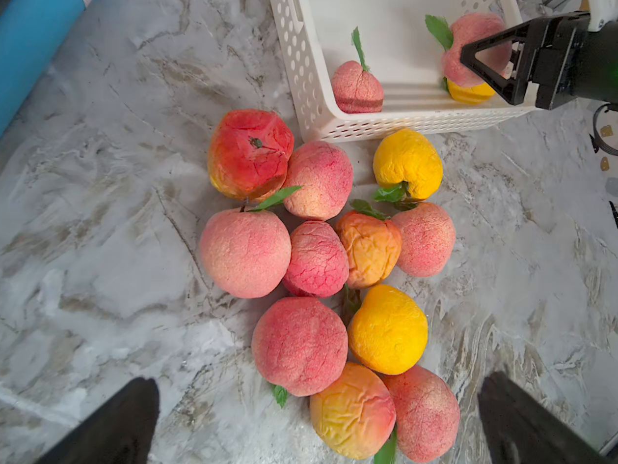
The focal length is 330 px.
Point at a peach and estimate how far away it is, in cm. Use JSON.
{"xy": [351, 410], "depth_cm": 25.2}
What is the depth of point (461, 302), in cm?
40.8
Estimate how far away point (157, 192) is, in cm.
27.4
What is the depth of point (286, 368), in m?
0.239
